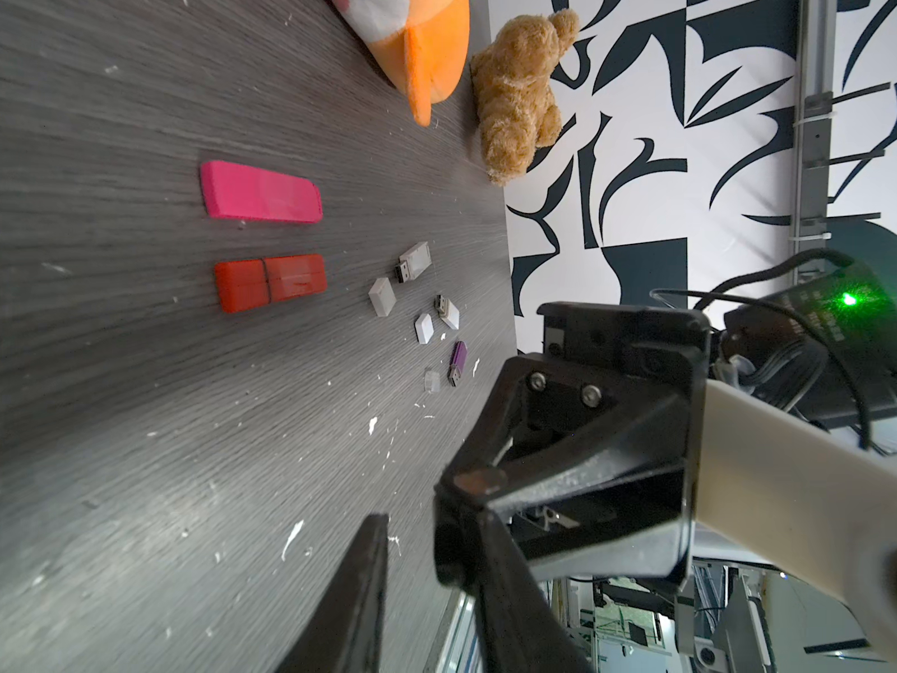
Distance from the fingertips to the purple drive: 28 centimetres.
